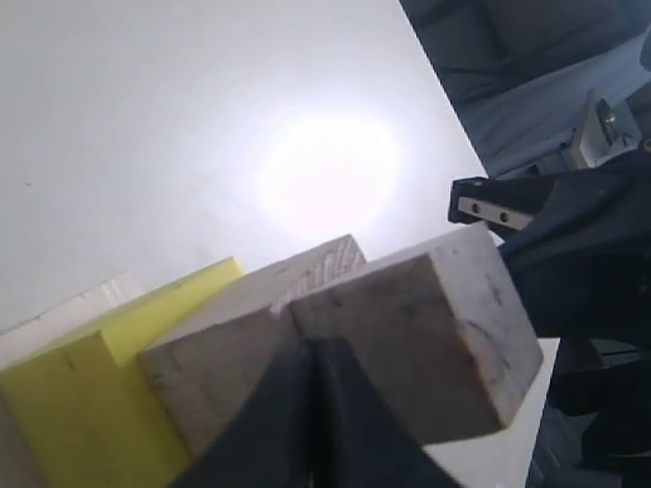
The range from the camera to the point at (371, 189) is 607 millimetres.
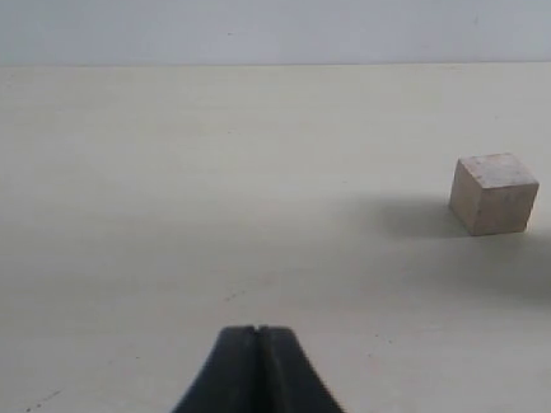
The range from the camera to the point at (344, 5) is 634 millimetres.
